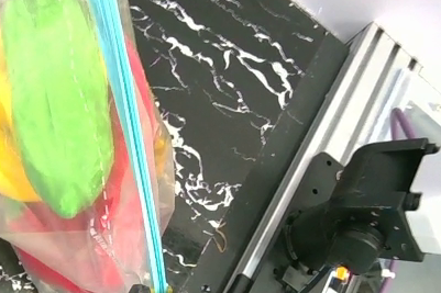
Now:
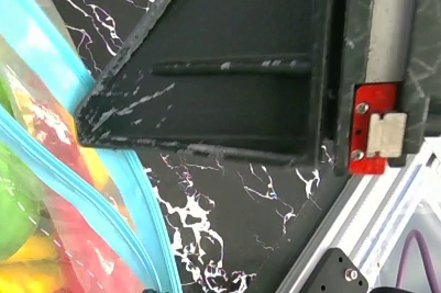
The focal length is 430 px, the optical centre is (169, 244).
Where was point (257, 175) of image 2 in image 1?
[225, 91]
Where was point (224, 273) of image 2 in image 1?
[207, 186]
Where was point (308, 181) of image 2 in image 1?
[280, 93]
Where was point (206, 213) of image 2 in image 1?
[177, 130]
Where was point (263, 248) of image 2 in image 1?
[243, 159]
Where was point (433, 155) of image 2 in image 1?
[414, 60]
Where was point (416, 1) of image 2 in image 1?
out of view
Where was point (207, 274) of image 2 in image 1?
[188, 188]
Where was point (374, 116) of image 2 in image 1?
out of view
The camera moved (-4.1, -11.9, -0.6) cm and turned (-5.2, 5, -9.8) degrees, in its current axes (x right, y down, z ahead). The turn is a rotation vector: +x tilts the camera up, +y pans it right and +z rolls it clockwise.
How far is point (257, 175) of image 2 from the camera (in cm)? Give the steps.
Match in image 1: (225, 91)
Lens distortion: small
Corrected for the turn = (225, 91) rotated by (5.2, -5, 9.8) degrees = (218, 57)
Shift in y = 57 - 175 = -118 px
Pixels from centre = 57 - 244 = -187 px
Depth = (focal length · move down - pixels from centre · move ahead) / shift = (430 · (-11.9) - (-187) · (-0.6)) / (-118) = (-5117 - 112.2) / (-118) = -5229.2 / (-118) = 44.3 cm
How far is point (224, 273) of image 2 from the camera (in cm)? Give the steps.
Match in image 1: (207, 186)
Lens distortion: small
Corrected for the turn = (207, 186) rotated by (5.2, -5, 9.8) degrees = (183, 150)
Shift in y = 150 - 273 = -123 px
Pixels from centre = 150 - 244 = -94 px
Depth = (focal length · move down - pixels from centre · move ahead) / shift = (430 · (-11.9) - (-94) · (-0.6)) / (-123) = (-5117 - 56.4) / (-123) = -5173.4 / (-123) = 42.1 cm
